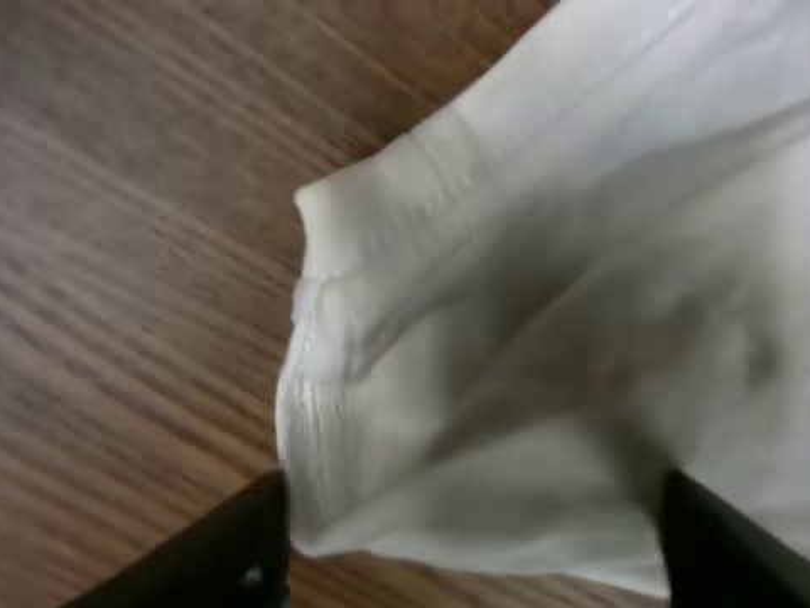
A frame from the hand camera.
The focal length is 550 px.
[request] What is the distance that the fingertips are from the cloth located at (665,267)?
[reply] 5.2 centimetres
